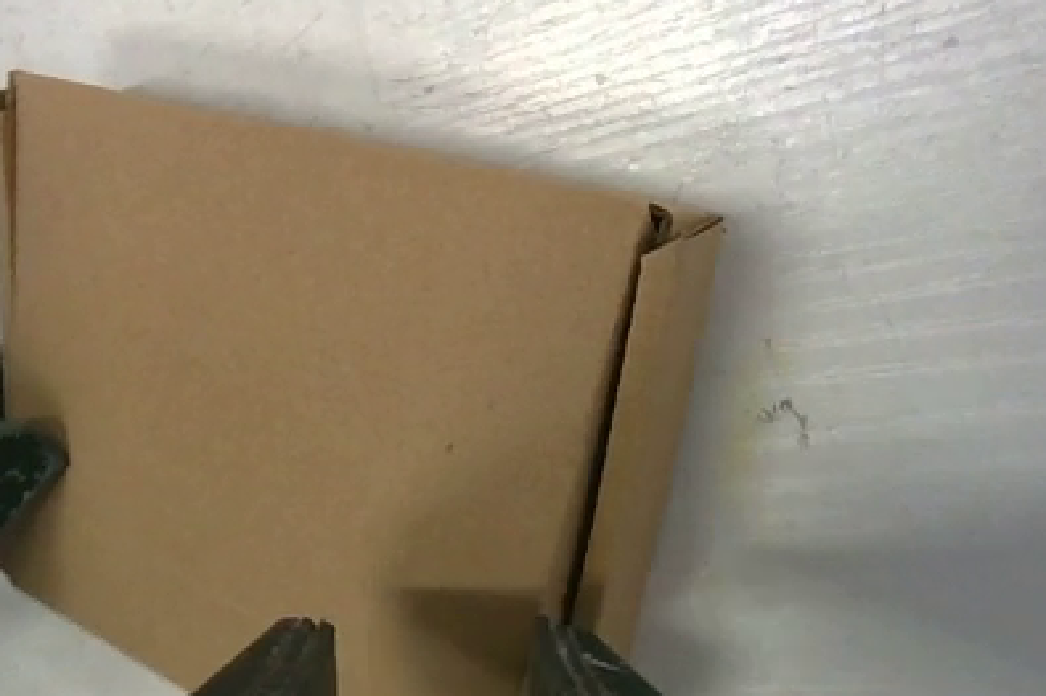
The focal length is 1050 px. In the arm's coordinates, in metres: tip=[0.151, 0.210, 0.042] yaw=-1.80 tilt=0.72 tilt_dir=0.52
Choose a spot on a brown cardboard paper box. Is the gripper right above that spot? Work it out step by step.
Brown cardboard paper box: at (366, 385)
Where the gripper would land: (442, 571)
Gap right in the image ~ -0.016 m
Gap up in the image ~ 0.026 m
Image right, in the arm's axes = (cos(yaw), sin(yaw)) = (cos(-1.80), sin(-1.80)) = (-0.227, -0.974)
Image up, in the arm's axes = (-sin(yaw), cos(yaw)) = (0.974, -0.227)
Move = gap right * image right + gap up * image up = -0.016 * (-0.227, -0.974) + 0.026 * (0.974, -0.227) = (0.029, 0.010) m
New position = tip + move = (0.151, 0.210) + (0.029, 0.010) = (0.180, 0.220) m
Length of the move = sqrt(0.029**2 + 0.010**2) = 0.031 m
Lined up (within 0.02 m)? 0.031 >= 0.02, so no
